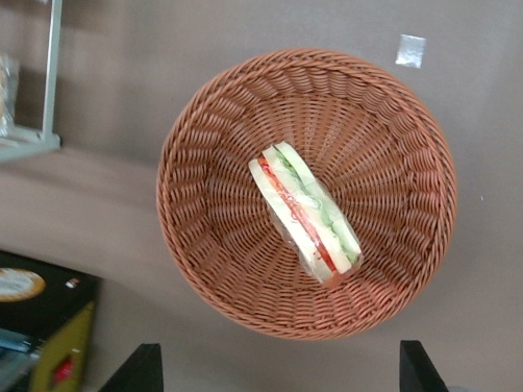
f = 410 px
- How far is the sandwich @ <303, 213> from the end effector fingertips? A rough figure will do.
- 0.21 meters.
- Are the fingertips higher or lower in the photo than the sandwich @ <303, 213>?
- Lower.
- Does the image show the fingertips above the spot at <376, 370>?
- Yes.
